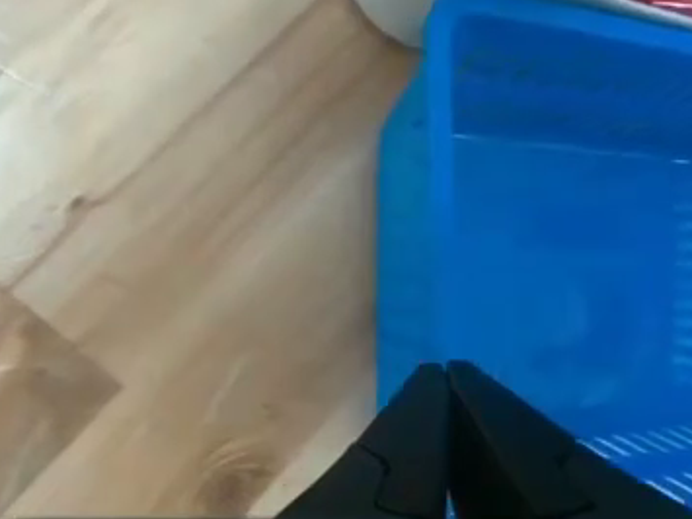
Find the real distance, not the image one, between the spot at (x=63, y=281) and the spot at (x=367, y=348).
7.5 cm.
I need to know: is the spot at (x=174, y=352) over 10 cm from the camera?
Yes.
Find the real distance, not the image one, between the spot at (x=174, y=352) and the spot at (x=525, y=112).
10.7 cm.
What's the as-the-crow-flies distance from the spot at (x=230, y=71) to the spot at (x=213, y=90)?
0.7 cm.
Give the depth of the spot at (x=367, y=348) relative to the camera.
17.0 cm.
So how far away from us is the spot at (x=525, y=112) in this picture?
16.4 cm.
